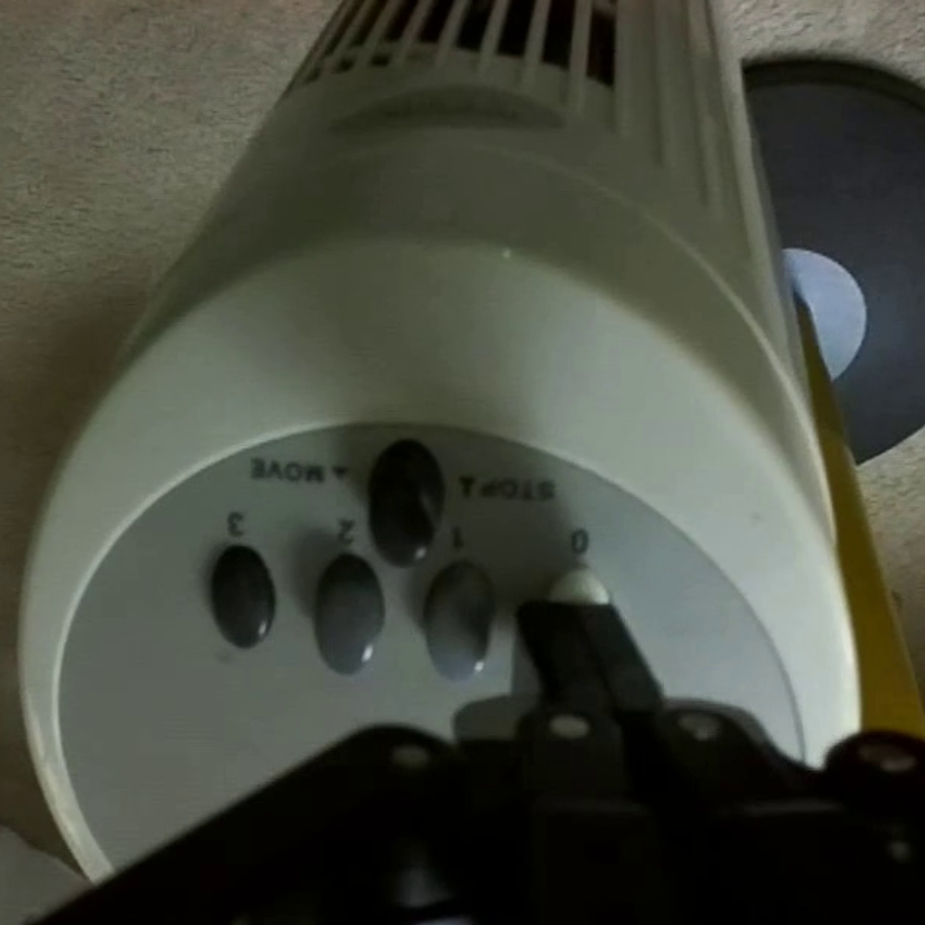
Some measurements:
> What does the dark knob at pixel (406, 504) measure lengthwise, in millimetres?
18
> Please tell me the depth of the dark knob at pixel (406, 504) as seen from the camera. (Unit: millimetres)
162
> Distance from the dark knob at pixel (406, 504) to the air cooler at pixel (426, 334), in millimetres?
24
